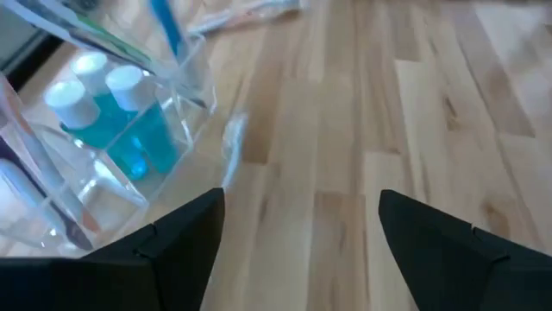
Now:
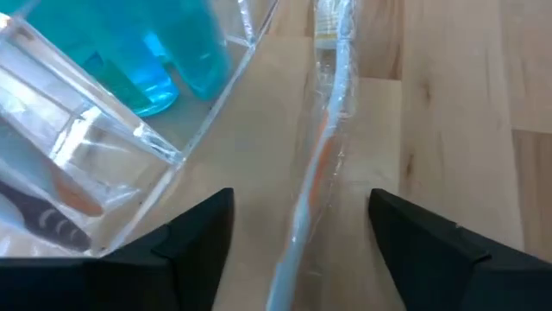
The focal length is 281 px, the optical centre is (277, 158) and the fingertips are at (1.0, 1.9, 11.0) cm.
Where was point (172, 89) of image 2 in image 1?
[144, 166]
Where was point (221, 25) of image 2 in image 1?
[173, 133]
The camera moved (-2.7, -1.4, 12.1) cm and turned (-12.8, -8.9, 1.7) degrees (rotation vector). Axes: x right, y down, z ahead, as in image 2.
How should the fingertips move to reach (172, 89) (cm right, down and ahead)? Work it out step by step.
Same point in image 1: (144, 166)
Lens distortion: small, but the shift is too small to rely on once the turn is undone
Estimated depth ≈ 12.4 cm
Right of the camera = (x − centre x) × depth / focal length = (172 − 277) × 12.4 / 281 = -4.6 cm
Down from the camera = (y − centre y) × depth / focal length = (89 − 158) × 12.4 / 281 = -3.0 cm
From the fingertips = (right, down, depth) − fingertips = (-4.6, -3.0, 12.4) − (1.0, 1.9, 11.0) = (-5.6, -4.9, 1.4) cm
Between the fingers? no
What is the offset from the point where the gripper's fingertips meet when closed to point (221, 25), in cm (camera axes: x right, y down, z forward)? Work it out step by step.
Same point in image 1: (173, 133)
Lens distortion: small
With the camera's turn undone = (173, 133) rotated by (12.8, 8.9, -1.7) degrees = (215, 72)
Disparity in y = 72 − 25 = 47 px
Pixels from centre = 72 − 158 = -86 px
Depth = (focal length × move down − pixels from centre × move ahead) / disparity = (281 × (-1.4) − (-86) × 12.1) / 47 = (-393.4 − (-1040.6)) / 47 = 647.2 / 47 = 13.8 cm
Right of the camera = (x − centre x) × depth / focal length = (221 − 277) × 13.8 / 281 = -2.8 cm
Down from the camera = (y − centre y) × depth / focal length = (25 − 158) × 13.8 / 281 = -6.5 cm
From the fingertips = (right, down, depth) − fingertips = (-2.8, -6.5, 13.8) − (1.0, 1.9, 11.0) = (-3.8, -8.4, 2.8) cm
Between the fingers? no
